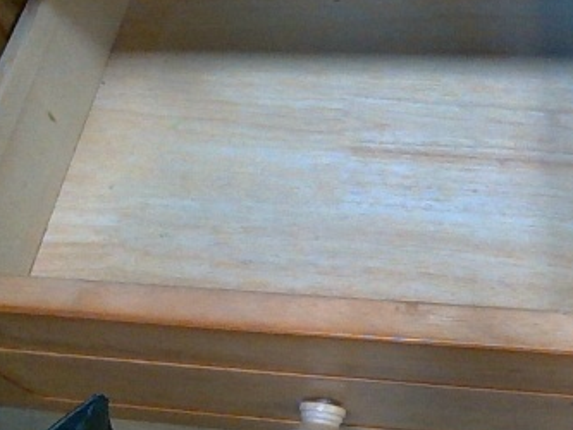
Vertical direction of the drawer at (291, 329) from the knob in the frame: up
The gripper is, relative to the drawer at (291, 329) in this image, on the right.
